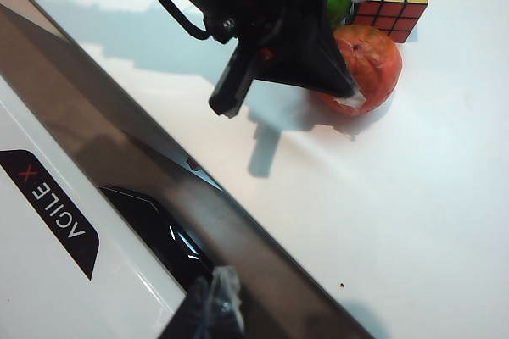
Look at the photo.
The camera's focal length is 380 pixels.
What side-to-side motion aligns the claw with the cube @ (x=394, y=12)? No need to be exact.
Right 13 cm
With 13 cm more along my pointing direction, would I still be short of the cube @ (x=394, y=12)? Reply YES or NO.
YES
